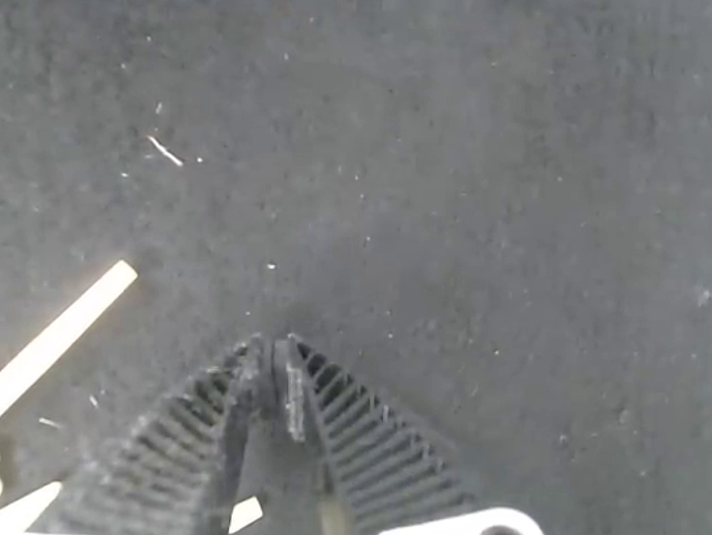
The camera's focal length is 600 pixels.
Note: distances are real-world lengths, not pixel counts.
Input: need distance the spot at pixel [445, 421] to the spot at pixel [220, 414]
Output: 2.4 in.
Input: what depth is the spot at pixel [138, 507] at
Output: 3.3 in.
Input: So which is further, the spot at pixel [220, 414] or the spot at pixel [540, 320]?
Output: The spot at pixel [540, 320].
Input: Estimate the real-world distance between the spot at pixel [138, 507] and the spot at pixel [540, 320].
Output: 4.0 in.
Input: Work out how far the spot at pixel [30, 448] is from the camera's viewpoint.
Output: 4.7 in.
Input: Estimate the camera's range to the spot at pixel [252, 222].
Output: 5.1 in.
